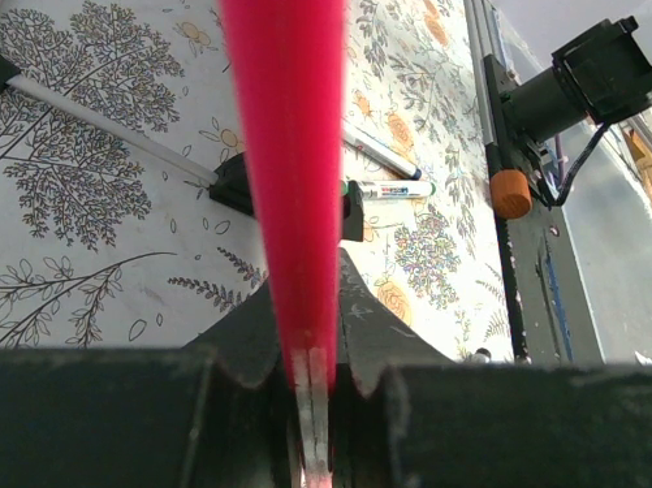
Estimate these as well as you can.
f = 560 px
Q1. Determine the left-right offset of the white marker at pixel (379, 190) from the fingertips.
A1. right: 34 millimetres

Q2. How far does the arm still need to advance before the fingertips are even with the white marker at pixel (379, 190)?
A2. approx. 126 millimetres

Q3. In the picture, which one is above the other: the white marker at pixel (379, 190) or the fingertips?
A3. the white marker at pixel (379, 190)

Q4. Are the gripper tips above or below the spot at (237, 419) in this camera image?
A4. above

